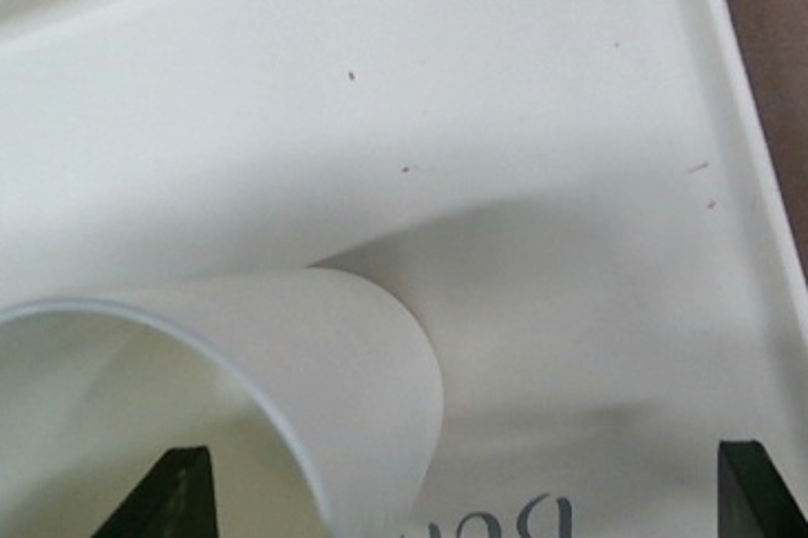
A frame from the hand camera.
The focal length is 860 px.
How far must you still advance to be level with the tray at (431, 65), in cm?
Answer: 3.7
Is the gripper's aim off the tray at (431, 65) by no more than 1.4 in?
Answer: No
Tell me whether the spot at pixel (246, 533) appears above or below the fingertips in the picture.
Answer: Below
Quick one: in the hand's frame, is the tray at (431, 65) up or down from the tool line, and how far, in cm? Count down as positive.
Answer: -7.4
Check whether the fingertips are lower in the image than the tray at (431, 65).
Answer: Yes
